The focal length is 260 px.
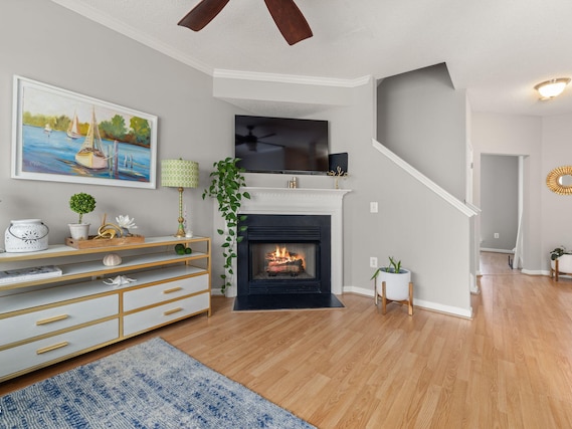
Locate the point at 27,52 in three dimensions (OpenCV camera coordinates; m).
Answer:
(-1.78, -1.12, 1.83)

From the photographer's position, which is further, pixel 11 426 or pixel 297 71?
pixel 297 71

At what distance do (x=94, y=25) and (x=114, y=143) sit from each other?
93 cm

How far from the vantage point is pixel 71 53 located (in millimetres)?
2021

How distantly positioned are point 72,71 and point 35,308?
172cm

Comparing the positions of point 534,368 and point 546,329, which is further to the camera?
point 546,329

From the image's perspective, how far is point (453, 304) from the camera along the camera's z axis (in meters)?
2.52

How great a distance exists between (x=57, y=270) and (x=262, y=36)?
242 cm

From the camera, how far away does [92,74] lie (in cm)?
213

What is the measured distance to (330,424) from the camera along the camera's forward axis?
125 cm

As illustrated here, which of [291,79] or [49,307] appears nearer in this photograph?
[49,307]

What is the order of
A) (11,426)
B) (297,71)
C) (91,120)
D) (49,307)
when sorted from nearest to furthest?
(11,426)
(49,307)
(91,120)
(297,71)

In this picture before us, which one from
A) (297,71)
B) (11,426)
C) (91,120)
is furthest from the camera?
(297,71)

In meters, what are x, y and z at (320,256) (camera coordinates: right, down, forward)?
(0.41, 0.51, 3.13)

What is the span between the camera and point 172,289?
7.19 feet

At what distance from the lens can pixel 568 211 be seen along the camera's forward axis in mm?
3886

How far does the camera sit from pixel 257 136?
3144 mm

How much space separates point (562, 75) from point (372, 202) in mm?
2447

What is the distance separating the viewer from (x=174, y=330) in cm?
221

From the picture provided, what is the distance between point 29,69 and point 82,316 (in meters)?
1.74

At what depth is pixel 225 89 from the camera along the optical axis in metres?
2.99

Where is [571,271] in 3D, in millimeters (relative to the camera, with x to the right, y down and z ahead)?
(4120, 826, 3705)

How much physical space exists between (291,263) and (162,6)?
108 inches
